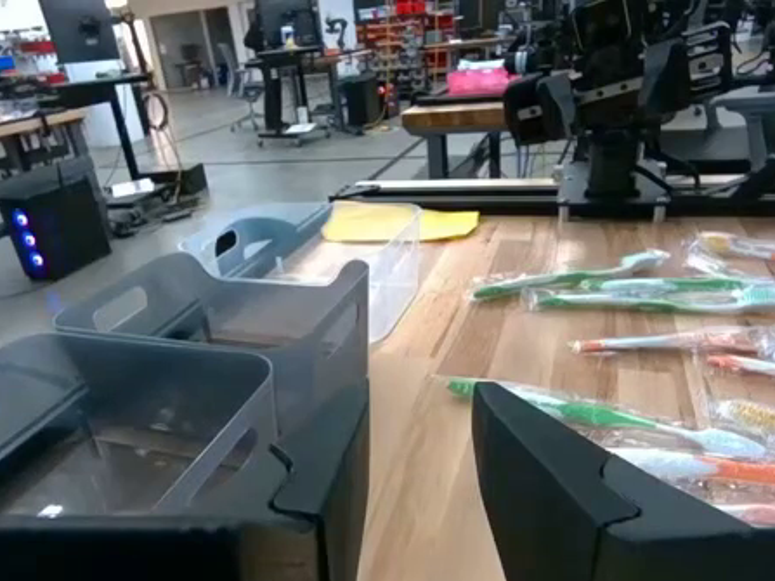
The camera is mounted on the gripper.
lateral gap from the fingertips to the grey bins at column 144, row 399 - Left by 16.7 centimeters.
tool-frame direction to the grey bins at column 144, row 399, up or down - Down.
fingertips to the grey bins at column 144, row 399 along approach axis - 24.3 centimeters.
